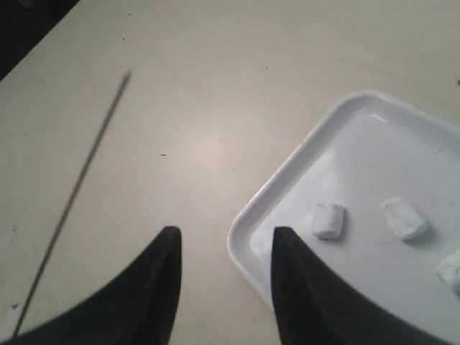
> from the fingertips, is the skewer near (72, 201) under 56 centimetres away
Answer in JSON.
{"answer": true}
